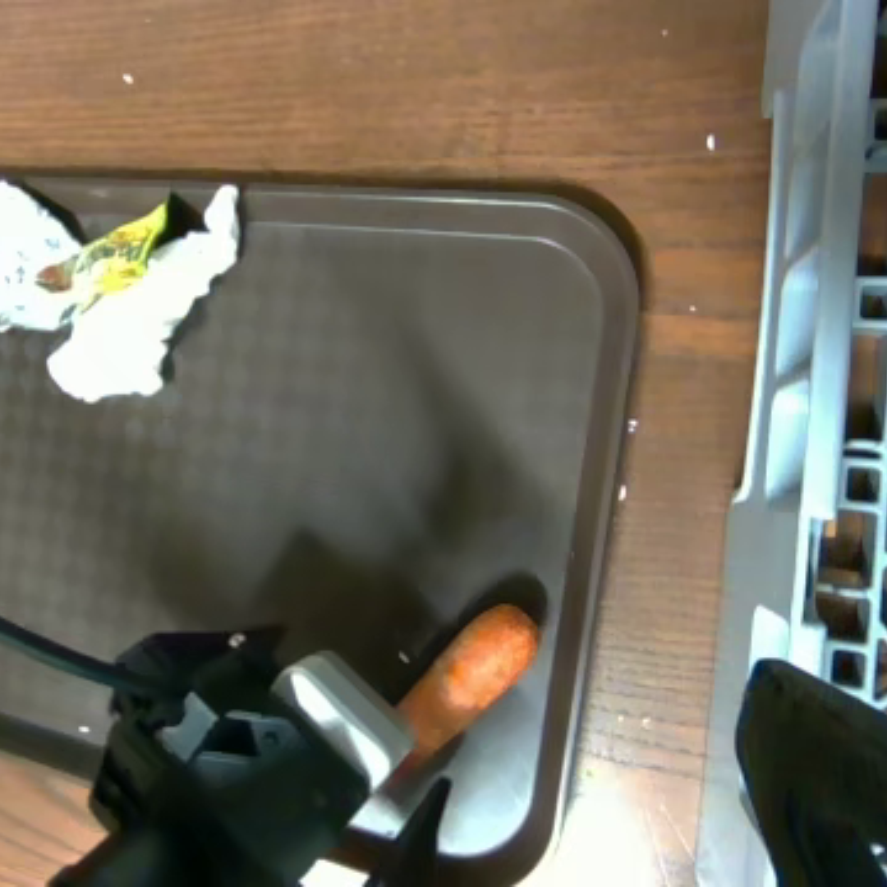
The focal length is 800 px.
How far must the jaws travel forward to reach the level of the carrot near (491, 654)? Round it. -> Around 7 in
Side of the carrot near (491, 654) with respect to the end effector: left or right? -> Right
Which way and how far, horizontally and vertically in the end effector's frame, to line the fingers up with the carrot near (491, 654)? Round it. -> Right by 2 in and down by 5 in
